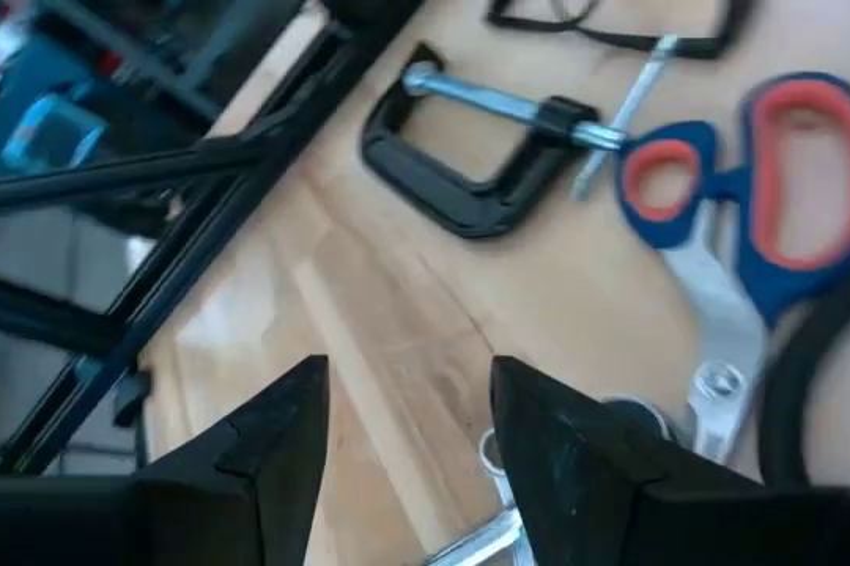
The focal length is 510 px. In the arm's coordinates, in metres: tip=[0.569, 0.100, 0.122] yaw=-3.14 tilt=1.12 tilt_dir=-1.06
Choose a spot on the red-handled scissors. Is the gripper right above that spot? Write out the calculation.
Red-handled scissors: at (742, 296)
Going straight down, the gripper lands at: (619, 456)
Error right in the image ≈ 0.052 m
Error up in the image ≈ 0.043 m
Image right, in the arm's axes = (cos(yaw), sin(yaw)) = (cos(-3.14), sin(-3.14)) = (-1.000, -0.002)
Image up, in the arm's axes = (-sin(yaw), cos(yaw)) = (0.002, -1.000)
Move = error right × image right + error up × image up = 0.052 × (-1.000, -0.002) + 0.043 × (0.002, -1.000) = (-0.052, -0.043) m
Target = tip + move = (0.569, 0.100) + (-0.052, -0.043) = (0.517, 0.057) m
Length of the move = √((-0.052)² + (-0.043)²) = 0.067 m
Lined up (within 0.02 m)? 0.067 ≥ 0.02, so no
